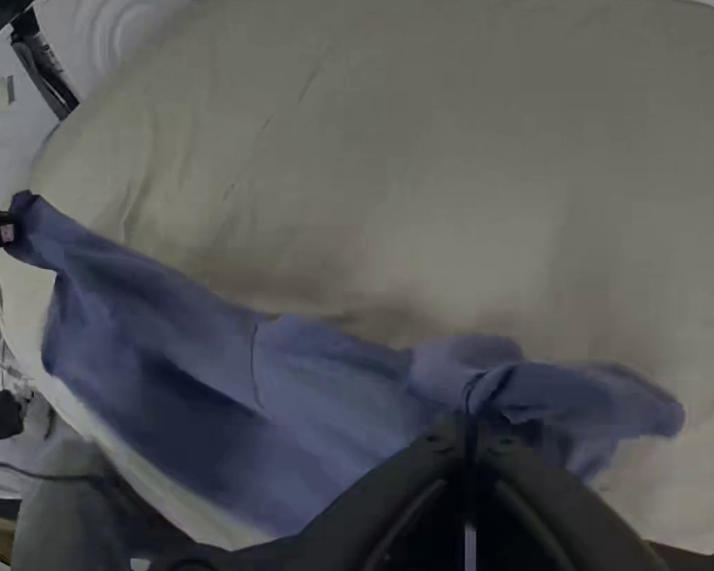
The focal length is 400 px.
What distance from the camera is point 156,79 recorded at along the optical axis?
0.755 metres

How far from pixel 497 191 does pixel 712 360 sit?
0.261 meters

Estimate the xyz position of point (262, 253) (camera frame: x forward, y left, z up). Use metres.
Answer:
(0.412, 0.100, 0.032)

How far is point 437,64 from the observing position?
0.502 m

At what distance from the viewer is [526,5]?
56.1cm

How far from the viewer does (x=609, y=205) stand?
0.321 metres

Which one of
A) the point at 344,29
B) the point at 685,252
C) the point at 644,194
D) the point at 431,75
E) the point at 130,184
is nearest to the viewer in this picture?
the point at 685,252

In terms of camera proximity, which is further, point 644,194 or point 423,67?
point 423,67

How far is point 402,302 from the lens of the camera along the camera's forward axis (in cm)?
34.1

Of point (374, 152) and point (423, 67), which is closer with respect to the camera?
point (374, 152)

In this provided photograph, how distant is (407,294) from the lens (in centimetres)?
34.3

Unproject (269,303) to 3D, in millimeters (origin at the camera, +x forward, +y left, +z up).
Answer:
(380, 85, -17)

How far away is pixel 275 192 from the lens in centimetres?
45.0

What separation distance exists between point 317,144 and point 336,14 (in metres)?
0.427

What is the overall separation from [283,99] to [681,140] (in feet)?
1.791

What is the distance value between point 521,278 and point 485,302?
0.128 ft

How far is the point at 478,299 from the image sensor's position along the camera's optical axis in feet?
1.056

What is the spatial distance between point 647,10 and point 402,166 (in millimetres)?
646

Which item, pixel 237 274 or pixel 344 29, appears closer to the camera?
pixel 237 274

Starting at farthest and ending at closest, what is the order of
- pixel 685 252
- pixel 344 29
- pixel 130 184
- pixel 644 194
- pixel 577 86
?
pixel 344 29
pixel 130 184
pixel 577 86
pixel 644 194
pixel 685 252

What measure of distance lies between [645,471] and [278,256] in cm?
37.9

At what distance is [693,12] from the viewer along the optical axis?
47.1 centimetres

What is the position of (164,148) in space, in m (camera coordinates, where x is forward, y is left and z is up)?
(0.578, 0.320, 0.203)
